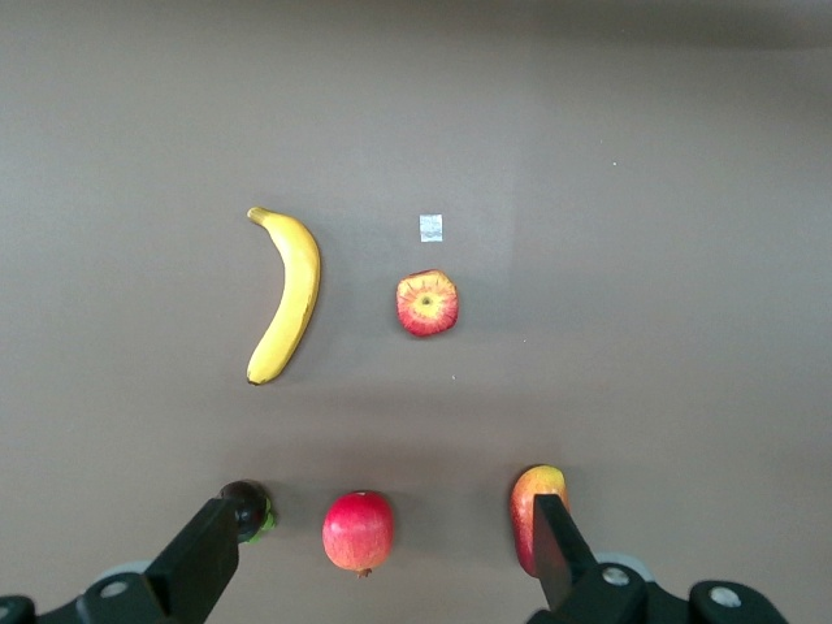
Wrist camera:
the banana depth from viewpoint (inches)	21
the apple located at (425, 293) vs the small pale tag gripper proximity	apple
the pomegranate located at (359, 519) left or right of hand	left
tool-frame up/down offset to the banana (inches; count down as positive)	-4
the banana left/right of gripper	left
forward reach from the gripper tips to the pomegranate located at (359, 519) (inches)	13
Image-frame vertical shift to point the jaws at the pomegranate located at (359, 519)	down
